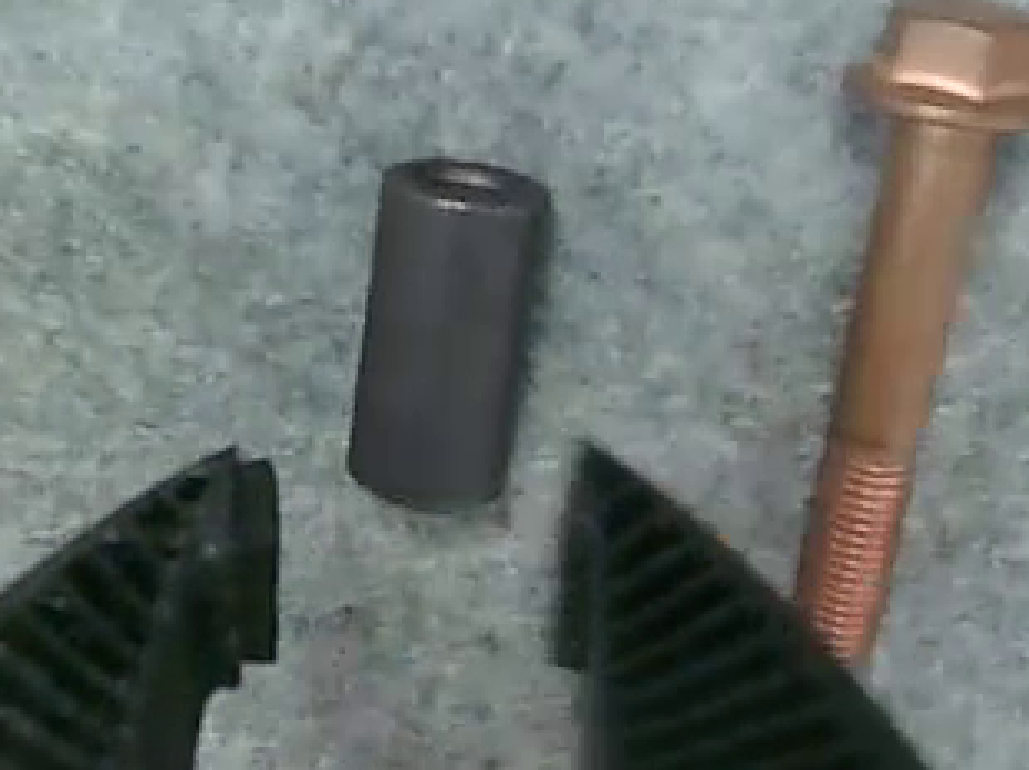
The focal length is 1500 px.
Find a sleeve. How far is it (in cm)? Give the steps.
Position in the image: (446, 333)
Endpoints: (428, 513), (472, 163)
Apparent size = √((472 - 428)² + (513 - 163)²) = 353 px
Actual size ≈ 3.8 cm
Depth = focal length × actual size / apparent size = 1500 × 3.8 / 353 = 16.1 cm
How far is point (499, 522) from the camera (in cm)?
17.6
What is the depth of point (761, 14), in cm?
15.4
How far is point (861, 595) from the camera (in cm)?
16.7
